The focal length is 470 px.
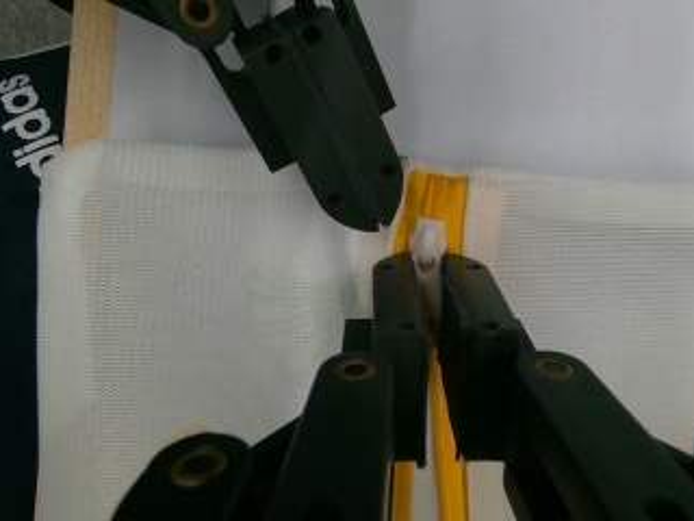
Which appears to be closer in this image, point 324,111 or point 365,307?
point 324,111

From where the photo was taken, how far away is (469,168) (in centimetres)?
11.0

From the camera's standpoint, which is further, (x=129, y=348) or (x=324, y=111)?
(x=129, y=348)

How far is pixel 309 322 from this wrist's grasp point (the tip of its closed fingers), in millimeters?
28

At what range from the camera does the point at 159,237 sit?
0.112 metres

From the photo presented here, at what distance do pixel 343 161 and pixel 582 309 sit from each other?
68 millimetres

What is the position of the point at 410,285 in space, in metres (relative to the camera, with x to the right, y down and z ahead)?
(0.011, 0.004, 0.082)

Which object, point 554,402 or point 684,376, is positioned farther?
point 684,376

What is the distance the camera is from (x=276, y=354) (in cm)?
11.2

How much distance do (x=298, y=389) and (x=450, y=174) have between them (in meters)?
0.062

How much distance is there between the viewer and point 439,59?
11.1 centimetres

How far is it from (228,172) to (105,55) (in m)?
0.040

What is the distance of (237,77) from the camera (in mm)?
82

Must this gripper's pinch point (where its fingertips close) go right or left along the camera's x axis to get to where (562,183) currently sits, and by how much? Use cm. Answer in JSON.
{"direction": "right", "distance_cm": 3.3}

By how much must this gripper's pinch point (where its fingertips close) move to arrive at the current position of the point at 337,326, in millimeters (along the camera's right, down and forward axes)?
(-21, 9, 1)

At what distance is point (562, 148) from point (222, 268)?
0.281 feet

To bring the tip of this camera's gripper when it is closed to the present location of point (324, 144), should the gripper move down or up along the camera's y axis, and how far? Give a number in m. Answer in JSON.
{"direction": "up", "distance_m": 0.027}

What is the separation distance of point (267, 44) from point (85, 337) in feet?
0.269

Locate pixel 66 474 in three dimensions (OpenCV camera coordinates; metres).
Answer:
(-0.066, 0.051, 0.117)

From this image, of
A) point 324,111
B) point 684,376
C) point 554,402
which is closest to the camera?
point 554,402

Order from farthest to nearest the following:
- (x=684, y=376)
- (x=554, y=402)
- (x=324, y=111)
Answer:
(x=684, y=376)
(x=324, y=111)
(x=554, y=402)

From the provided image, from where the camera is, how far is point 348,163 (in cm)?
8.6

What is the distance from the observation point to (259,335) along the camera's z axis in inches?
4.41

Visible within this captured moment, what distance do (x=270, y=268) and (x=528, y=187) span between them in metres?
0.064

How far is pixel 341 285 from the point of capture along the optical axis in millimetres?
112

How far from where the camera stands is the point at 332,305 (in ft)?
0.369

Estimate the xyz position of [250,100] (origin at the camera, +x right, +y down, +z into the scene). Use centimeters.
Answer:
(-1.7, -2.8, 8.4)
